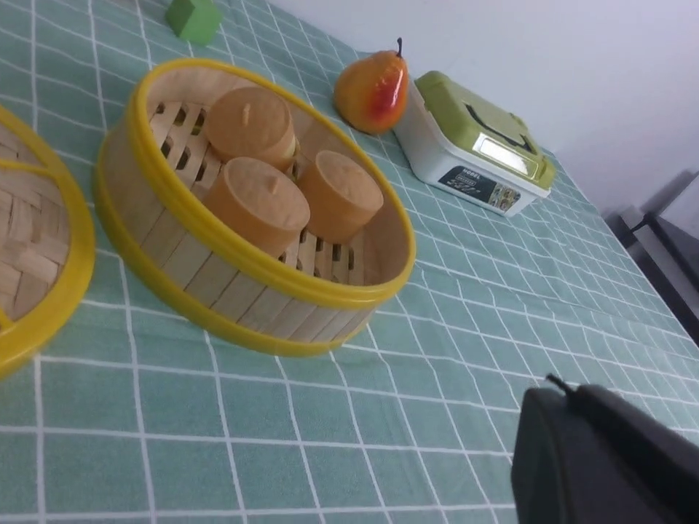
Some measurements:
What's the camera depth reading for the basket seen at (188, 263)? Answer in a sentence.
The depth of the basket seen at (188, 263) is 361mm.
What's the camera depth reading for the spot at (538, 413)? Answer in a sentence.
The depth of the spot at (538, 413) is 108mm.
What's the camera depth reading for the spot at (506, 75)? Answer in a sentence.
The depth of the spot at (506, 75) is 1054mm.
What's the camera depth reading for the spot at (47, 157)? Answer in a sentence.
The depth of the spot at (47, 157) is 365mm.
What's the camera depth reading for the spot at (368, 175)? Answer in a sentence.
The depth of the spot at (368, 175) is 504mm.
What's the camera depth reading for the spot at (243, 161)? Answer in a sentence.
The depth of the spot at (243, 161) is 400mm.
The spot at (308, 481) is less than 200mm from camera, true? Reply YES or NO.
NO.
